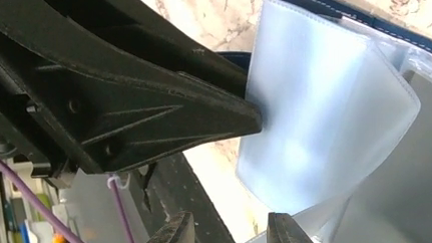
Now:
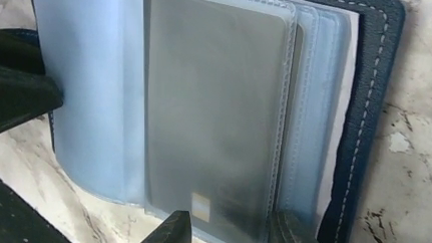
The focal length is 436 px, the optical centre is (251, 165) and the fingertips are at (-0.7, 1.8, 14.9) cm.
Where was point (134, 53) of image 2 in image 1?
[350, 115]
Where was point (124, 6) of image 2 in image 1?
[358, 72]
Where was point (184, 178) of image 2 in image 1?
out of view
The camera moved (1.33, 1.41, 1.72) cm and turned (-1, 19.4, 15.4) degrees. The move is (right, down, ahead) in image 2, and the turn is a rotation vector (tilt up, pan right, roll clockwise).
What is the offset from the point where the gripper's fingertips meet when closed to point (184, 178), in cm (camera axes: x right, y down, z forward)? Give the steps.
Match in image 1: out of view, so can't triangulate
Estimated depth ~ 16.8 cm
Right of the camera = (x - centre x) * depth / focal length = (184 - 251) * 16.8 / 436 = -2.6 cm
Down from the camera = (y - centre y) * depth / focal length = (178 - 165) * 16.8 / 436 = 0.5 cm
Offset = (right, down, depth) - fingertips = (-2.6, 0.5, 16.8) - (-0.7, 1.8, 14.9) = (-1.9, -1.3, 1.9) cm
Between the fingers? no
